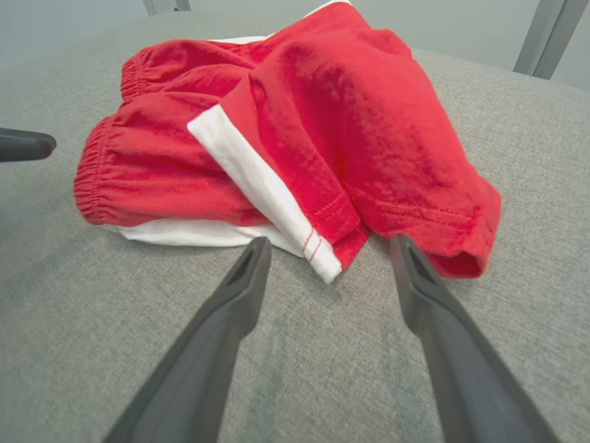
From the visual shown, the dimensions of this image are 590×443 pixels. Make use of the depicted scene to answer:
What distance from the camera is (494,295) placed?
128 mm

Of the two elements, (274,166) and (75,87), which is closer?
(274,166)

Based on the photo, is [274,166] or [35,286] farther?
[35,286]

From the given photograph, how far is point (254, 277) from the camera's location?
8.5cm

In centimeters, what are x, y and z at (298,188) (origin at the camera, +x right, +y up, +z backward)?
(0.2, 1.5, -14.0)

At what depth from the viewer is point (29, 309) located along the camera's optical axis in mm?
171

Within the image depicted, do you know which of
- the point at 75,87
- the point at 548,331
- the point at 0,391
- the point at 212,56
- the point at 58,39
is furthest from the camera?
the point at 58,39

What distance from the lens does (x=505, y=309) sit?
4.87 inches

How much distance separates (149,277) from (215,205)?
53 millimetres

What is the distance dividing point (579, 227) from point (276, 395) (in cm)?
17.3

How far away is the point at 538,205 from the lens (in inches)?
6.25

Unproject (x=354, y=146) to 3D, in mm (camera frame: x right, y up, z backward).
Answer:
(26, 33, -131)

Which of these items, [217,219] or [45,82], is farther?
[45,82]

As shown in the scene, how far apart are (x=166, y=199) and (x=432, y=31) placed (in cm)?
63.5

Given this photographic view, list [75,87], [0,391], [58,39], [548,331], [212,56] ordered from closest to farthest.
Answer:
[548,331] < [0,391] < [212,56] < [75,87] < [58,39]

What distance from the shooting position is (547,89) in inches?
9.58

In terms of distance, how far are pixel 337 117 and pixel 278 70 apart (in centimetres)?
3.3

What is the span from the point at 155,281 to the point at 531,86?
0.332 metres

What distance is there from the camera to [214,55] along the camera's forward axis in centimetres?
21.0

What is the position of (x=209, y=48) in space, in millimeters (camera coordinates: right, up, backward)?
(-59, 119, -211)

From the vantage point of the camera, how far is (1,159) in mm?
142

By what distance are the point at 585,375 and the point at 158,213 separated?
7.75 inches

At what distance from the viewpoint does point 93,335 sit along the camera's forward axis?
15.3 centimetres
